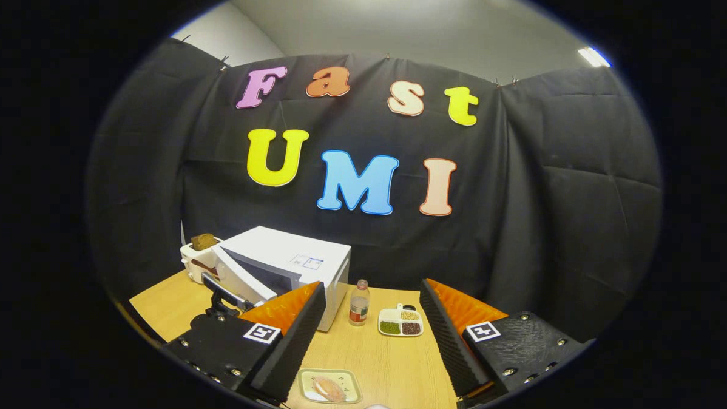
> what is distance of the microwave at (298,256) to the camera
56.7 cm
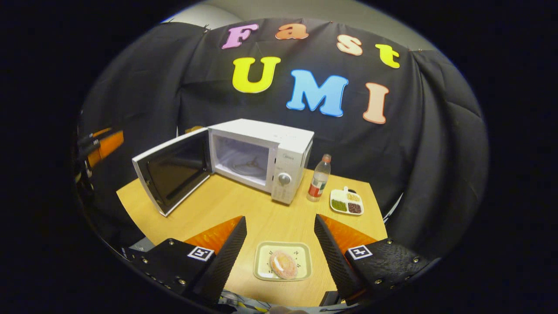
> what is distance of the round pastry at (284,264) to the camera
25.4 cm
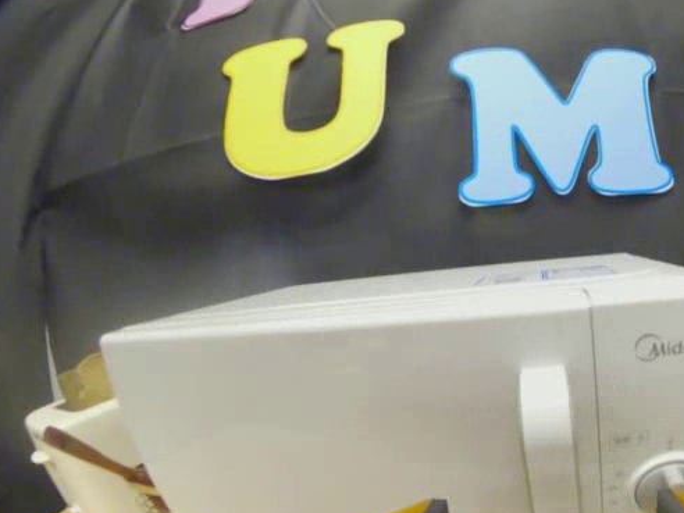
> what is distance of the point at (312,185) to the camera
69.1 cm
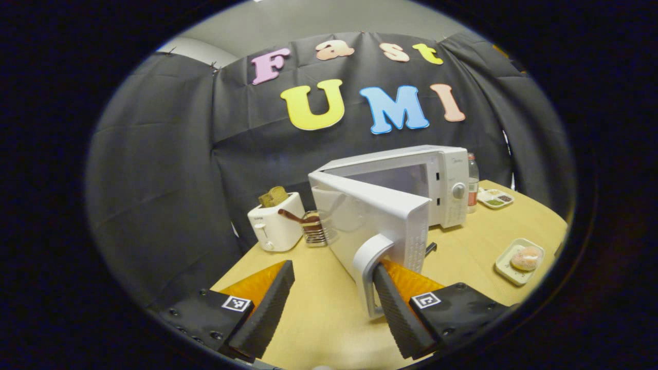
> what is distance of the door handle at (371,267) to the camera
11.7 cm
